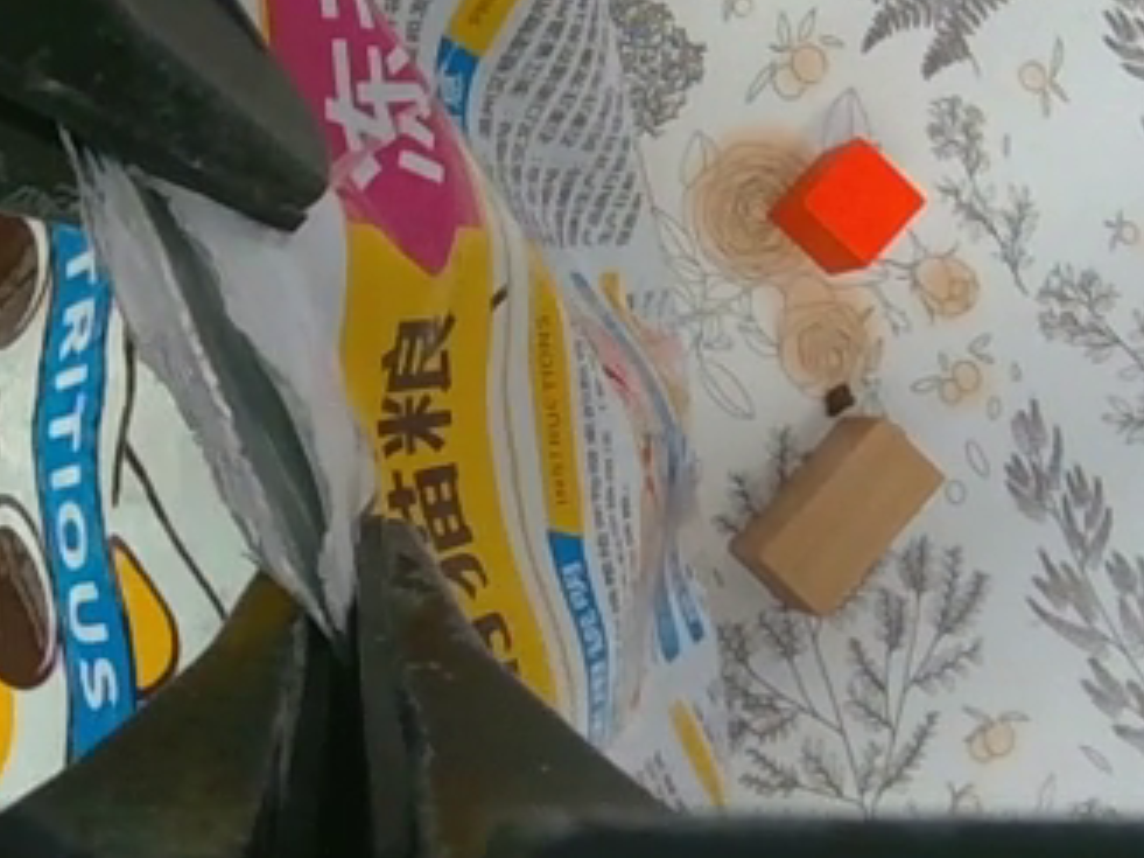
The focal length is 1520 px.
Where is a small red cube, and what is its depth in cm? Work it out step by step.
Location: (844, 208)
Edge pixels: (804, 252), (891, 165)
Span in the image = sqrt((891 - 804)^2 + (252 - 165)^2) = 123 px
Physical span ≈ 3.1 cm
Depth = focal length * physical span / span in the image = 1520 * 3.1 / 123 = 38.3 cm
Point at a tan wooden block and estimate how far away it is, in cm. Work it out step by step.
Location: (865, 481)
Edge pixels: (771, 591), (905, 438)
Span in the image = sqrt((905 - 771)^2 + (591 - 438)^2) = 203 px
Physical span ≈ 5.4 cm
Depth = focal length * physical span / span in the image = 1520 * 5.4 / 203 = 40.4 cm
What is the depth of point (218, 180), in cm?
12.9
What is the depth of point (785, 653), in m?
0.41
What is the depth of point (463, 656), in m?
0.11
